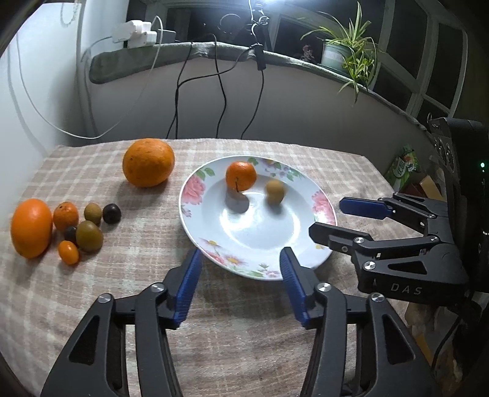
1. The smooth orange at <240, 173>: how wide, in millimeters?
36 millimeters
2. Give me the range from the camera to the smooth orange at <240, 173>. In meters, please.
0.213 meters
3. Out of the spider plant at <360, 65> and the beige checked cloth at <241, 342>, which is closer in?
The beige checked cloth
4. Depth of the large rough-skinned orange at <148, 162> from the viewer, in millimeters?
198 millimeters
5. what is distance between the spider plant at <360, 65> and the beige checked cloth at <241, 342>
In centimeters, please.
54.2 centimeters
